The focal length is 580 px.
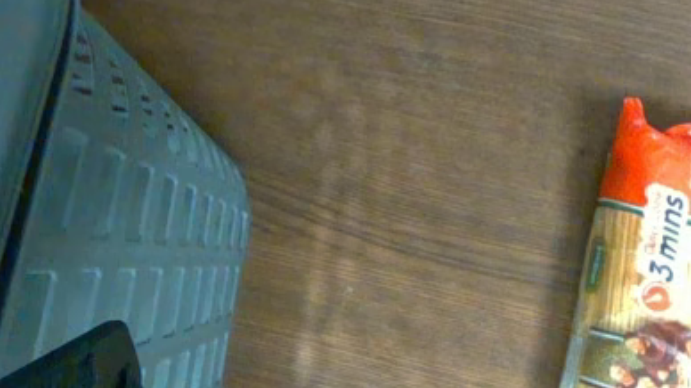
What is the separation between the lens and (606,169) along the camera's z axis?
1.128ft

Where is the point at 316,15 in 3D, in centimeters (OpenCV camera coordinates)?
(-2.0, -12.9, 41.3)

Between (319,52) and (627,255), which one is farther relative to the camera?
(319,52)

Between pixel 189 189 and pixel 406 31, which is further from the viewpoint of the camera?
pixel 406 31

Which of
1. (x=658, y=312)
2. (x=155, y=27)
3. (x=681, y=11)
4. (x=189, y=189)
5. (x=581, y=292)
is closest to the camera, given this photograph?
(x=189, y=189)

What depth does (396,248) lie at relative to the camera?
1.244ft

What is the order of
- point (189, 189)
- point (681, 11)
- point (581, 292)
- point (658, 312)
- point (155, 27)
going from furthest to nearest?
point (155, 27)
point (681, 11)
point (581, 292)
point (658, 312)
point (189, 189)

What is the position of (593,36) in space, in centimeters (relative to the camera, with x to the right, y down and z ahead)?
(17.2, -10.9, 37.4)

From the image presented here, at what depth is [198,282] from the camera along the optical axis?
290 millimetres

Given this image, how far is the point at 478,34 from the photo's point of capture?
0.389 metres

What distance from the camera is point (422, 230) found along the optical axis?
377 millimetres

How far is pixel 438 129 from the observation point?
38.5 cm

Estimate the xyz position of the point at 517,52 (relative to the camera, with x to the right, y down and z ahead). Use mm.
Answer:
(119, -98, 383)

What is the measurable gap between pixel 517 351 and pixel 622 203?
11.2 centimetres

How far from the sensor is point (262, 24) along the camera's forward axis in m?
0.419

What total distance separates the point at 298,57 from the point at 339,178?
9.2 cm

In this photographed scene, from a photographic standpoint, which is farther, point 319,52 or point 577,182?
point 319,52

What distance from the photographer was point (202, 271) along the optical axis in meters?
0.296

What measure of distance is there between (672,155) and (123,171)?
28.4 centimetres

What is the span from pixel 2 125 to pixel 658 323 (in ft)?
1.045

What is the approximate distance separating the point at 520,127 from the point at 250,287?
0.678 feet

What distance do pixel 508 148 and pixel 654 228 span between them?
0.105 m

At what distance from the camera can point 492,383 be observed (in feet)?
1.171
